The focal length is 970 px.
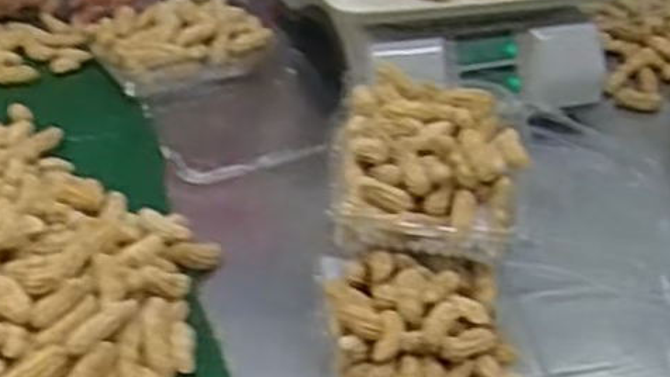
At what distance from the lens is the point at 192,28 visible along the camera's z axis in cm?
91.0

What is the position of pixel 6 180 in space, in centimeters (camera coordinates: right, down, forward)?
(-24.7, -0.6, 73.7)

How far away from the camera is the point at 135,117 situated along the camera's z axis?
2.725 ft

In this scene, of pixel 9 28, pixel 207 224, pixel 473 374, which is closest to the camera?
pixel 473 374

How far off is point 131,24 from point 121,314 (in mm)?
412

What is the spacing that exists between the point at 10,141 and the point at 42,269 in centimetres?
23.7

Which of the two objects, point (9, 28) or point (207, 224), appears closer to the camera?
point (207, 224)

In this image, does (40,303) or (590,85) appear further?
(590,85)

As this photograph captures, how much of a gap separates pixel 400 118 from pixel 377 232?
3.74 inches

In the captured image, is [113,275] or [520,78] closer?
[113,275]

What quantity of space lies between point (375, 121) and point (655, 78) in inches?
17.20

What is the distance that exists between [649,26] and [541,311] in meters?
0.454

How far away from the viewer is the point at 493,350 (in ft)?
1.962

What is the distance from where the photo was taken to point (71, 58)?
36.89 inches

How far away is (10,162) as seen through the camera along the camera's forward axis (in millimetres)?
763

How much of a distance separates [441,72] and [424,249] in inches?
10.27

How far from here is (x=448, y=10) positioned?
0.844m

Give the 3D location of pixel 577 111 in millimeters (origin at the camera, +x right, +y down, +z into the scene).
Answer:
(231, -73, 922)

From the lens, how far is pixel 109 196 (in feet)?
2.459

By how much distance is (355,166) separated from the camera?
25.94 inches

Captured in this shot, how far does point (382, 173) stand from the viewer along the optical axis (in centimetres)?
65.2

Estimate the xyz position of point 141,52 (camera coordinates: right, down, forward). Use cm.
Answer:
(-17.6, -12.3, 88.7)

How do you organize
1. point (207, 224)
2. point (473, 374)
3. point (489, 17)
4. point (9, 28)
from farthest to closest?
point (9, 28)
point (489, 17)
point (207, 224)
point (473, 374)
